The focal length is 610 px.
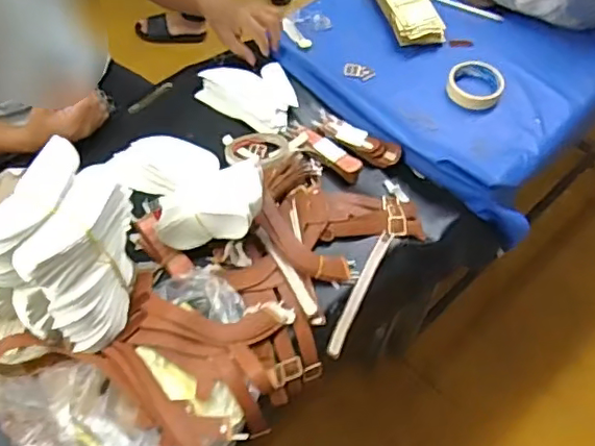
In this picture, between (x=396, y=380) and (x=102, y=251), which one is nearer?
(x=102, y=251)

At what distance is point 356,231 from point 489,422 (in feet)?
2.771

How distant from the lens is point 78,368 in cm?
69.0

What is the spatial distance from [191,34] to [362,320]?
3.762 feet

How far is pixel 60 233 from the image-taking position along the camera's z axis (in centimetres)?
66.6

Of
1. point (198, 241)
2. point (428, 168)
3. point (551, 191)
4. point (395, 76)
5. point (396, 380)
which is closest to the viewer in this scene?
point (198, 241)

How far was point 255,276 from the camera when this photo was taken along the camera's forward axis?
0.821m

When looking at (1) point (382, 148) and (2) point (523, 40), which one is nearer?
(1) point (382, 148)

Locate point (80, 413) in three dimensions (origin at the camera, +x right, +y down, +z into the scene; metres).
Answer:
(-0.229, 0.201, 0.637)

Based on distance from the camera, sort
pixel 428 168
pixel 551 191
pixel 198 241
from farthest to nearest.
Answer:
pixel 551 191 → pixel 428 168 → pixel 198 241

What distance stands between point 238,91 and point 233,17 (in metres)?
0.125

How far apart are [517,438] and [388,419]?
1.060ft

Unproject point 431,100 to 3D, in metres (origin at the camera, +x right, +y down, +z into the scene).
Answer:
(0.220, -0.201, 1.000)

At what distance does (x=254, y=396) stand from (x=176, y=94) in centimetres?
52.0

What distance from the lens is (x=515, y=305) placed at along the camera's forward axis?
1.594 meters

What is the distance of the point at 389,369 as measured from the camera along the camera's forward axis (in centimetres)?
145.8

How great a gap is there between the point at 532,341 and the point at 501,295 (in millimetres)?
138

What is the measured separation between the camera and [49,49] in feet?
3.479

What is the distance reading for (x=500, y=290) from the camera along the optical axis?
1.591m

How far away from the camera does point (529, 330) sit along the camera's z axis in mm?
1577

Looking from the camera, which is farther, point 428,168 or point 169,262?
point 428,168

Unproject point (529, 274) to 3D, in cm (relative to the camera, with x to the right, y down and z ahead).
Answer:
(62.0, 13.8, 163.1)

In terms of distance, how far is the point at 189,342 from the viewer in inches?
29.51
